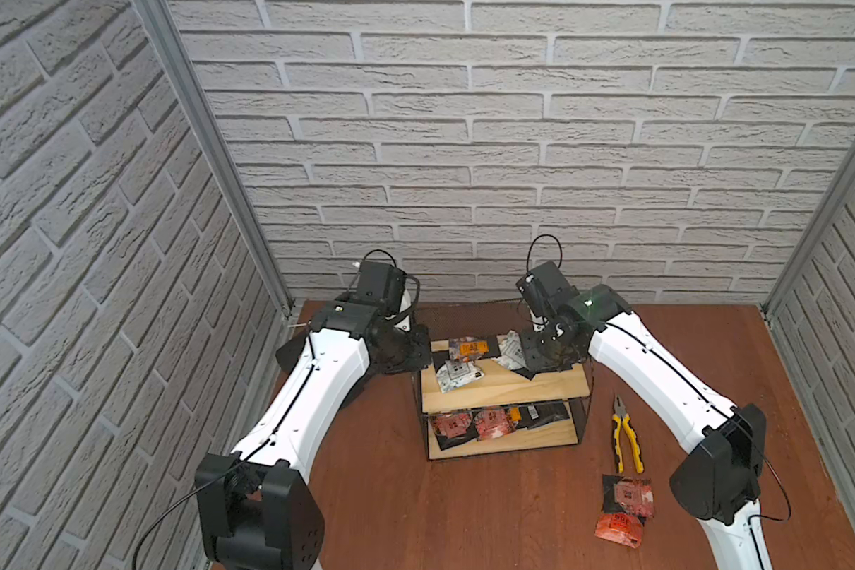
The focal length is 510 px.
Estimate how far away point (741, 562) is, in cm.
61.2
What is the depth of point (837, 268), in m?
1.039
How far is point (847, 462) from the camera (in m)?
1.005
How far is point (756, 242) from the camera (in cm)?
113.1
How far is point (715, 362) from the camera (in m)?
1.127
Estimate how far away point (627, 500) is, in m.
0.917
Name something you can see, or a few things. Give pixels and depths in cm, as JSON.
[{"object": "black tea bag lower shelf", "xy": [532, 414], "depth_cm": 101.0}, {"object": "red tea bag lower shelf", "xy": [447, 424], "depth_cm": 99.4}]
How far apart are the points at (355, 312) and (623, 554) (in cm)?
59.9
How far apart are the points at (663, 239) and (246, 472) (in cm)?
94.9
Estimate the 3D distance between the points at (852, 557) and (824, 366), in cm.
39.0
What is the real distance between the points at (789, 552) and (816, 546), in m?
0.053
